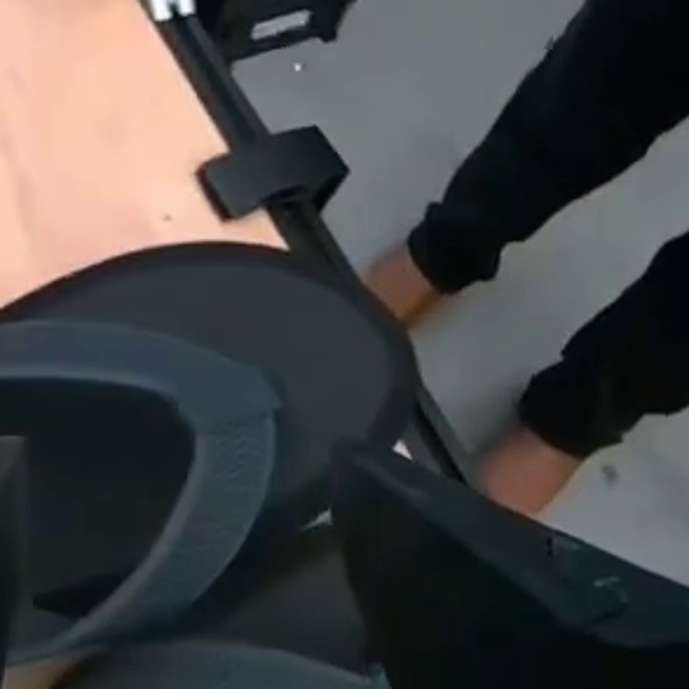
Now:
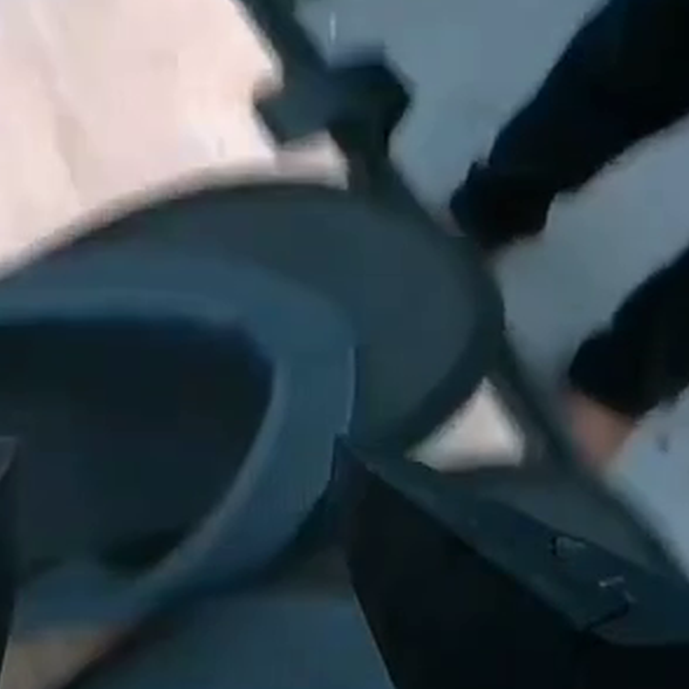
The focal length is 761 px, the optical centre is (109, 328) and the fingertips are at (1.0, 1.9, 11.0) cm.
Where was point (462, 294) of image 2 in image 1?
[382, 360]
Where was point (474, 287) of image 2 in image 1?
[393, 354]
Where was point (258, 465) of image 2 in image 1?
[183, 519]
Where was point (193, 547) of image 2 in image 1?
[123, 594]
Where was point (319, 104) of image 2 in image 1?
[258, 182]
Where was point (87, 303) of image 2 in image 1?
[37, 362]
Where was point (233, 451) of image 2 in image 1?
[161, 505]
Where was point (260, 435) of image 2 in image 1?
[185, 491]
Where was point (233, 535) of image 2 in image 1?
[160, 584]
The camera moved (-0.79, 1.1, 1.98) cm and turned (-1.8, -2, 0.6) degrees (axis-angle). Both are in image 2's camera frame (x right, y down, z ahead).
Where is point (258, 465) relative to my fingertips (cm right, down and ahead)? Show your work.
In image 1: (183, 519)
Lens distortion: small
Without the rotation = (183, 519) rotated by (1.8, 2, -0.6) degrees = (211, 494)
Parallax in x = 211 - 258 = -47 px
Pixels from centre = 211 - 109 = 102 px
Depth = (focal length * move right - pixels from centre * move ahead) / parallax = (761 * (-0.79) - 102 * 1.98) / (-47) = (-601.19 - 201.96) / (-47) = -803.15 / (-47) = 17.1 cm
Right of the camera = (x - centre x) * depth / focal length = (258 - 109) * 17.1 / 761 = 3.3 cm
Down from the camera = (y - centre y) * depth / focal length = (465 - 328) * 17.1 / 761 = 3.1 cm
From the fingertips = (right, down, depth) - fingertips = (3.3, 3.1, 17.1) - (1.0, 1.9, 11.0) = (2.3, 1.2, 6.1) cm
Between the fingers? no
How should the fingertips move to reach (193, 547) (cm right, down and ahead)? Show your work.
In image 1: (123, 594)
Lens distortion: small
Without the rotation = (123, 594) rotated by (1.8, 2, -0.6) degrees = (152, 567)
Parallax in x = 152 - 193 = -41 px
Pixels from centre = 152 - 109 = 43 px
Depth = (focal length * move right - pixels from centre * move ahead) / parallax = (761 * (-0.79) - 43 * 1.98) / (-41) = (-601.19 - 85.14) / (-41) = -686.33 / (-41) = 16.7 cm
Right of the camera = (x - centre x) * depth / focal length = (193 - 109) * 16.7 / 761 = 1.8 cm
Down from the camera = (y - centre y) * depth / focal length = (547 - 328) * 16.7 / 761 = 4.8 cm
From the fingertips = (right, down, depth) - fingertips = (1.8, 4.8, 16.7) - (1.0, 1.9, 11.0) = (0.8, 2.9, 5.7) cm
Between the fingers? no
